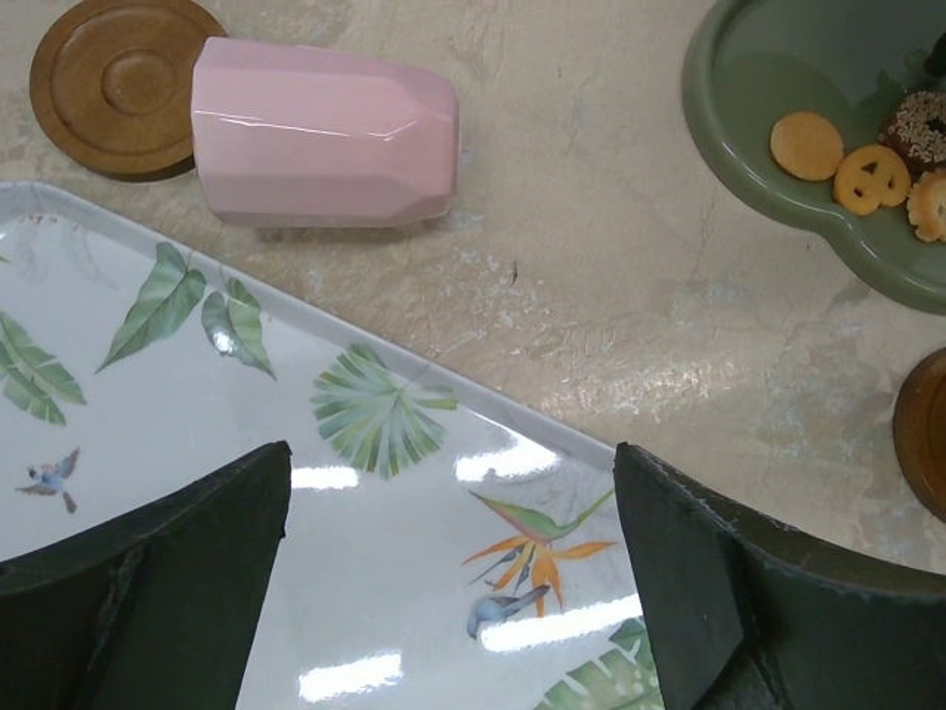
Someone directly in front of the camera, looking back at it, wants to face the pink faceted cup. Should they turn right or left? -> right
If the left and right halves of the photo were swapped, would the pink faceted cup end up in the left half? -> no
